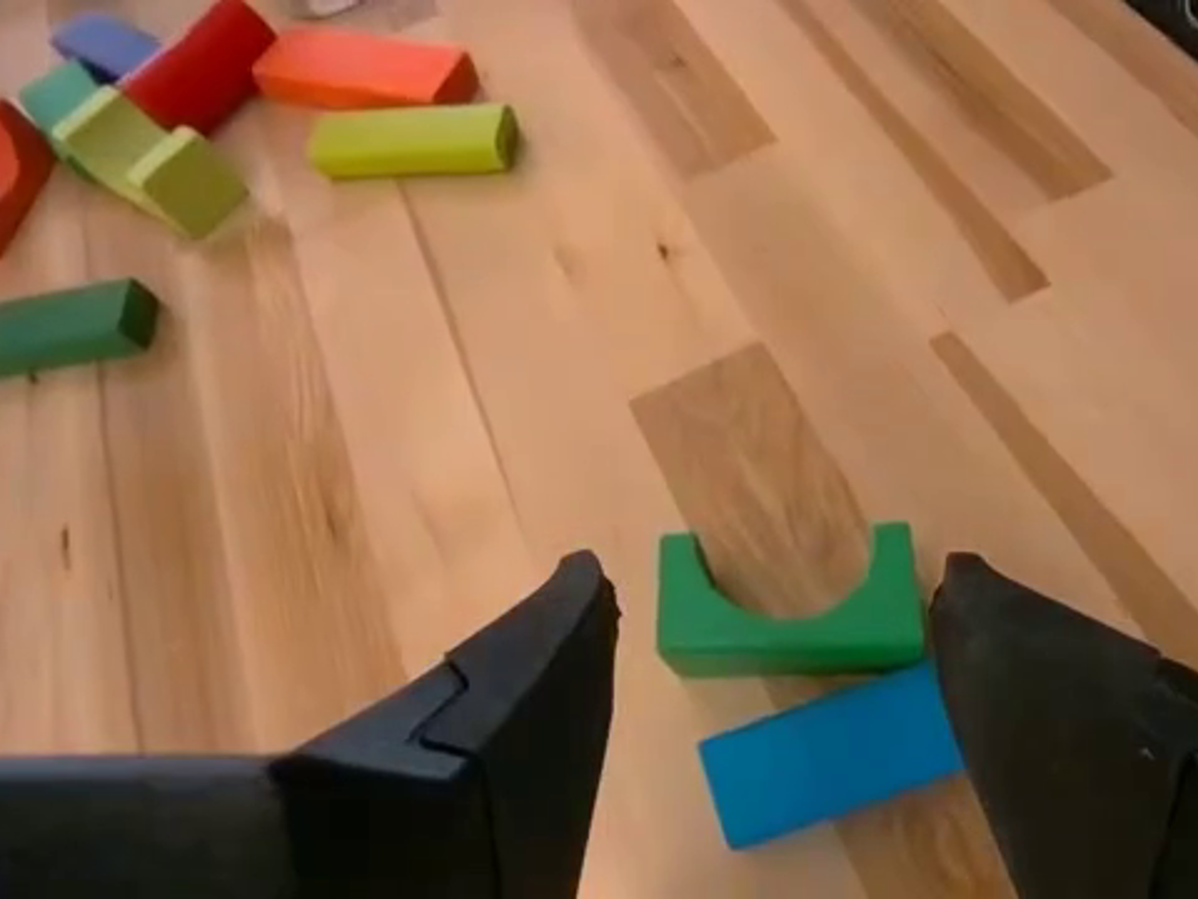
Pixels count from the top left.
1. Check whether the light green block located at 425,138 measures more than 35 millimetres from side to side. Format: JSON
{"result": false}
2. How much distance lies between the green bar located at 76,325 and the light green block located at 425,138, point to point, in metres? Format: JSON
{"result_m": 0.137}
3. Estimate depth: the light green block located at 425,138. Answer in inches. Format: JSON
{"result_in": 11.7}
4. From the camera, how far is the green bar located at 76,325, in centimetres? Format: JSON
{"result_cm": 27.8}
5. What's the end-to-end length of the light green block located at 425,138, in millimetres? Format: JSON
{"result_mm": 81}
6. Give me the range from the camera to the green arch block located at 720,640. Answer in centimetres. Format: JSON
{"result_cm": 18.3}
